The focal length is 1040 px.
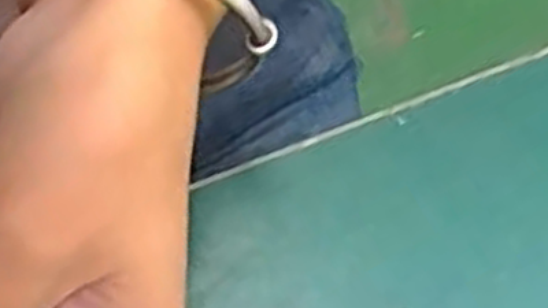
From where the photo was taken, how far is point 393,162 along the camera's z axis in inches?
12.08

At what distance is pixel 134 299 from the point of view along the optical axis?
214 mm

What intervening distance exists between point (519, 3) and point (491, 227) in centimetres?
91.3

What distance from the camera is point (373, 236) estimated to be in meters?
0.296

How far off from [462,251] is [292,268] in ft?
0.156

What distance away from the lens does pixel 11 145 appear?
208 millimetres

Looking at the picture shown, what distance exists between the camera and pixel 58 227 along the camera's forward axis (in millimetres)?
203

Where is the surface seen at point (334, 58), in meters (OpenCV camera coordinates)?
(0.026, -0.041, 0.447)

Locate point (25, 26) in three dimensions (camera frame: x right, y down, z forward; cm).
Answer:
(-5.7, -2.9, 23.7)

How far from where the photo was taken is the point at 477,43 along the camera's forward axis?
1.153 meters

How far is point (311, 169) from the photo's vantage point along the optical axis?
0.303 m

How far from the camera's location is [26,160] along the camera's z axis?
8.08 inches

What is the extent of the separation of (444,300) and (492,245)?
2.1cm

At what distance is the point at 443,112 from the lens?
0.310 meters

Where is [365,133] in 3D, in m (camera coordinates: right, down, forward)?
(0.026, -0.006, 0.309)

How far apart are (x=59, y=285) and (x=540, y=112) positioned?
16.7 centimetres
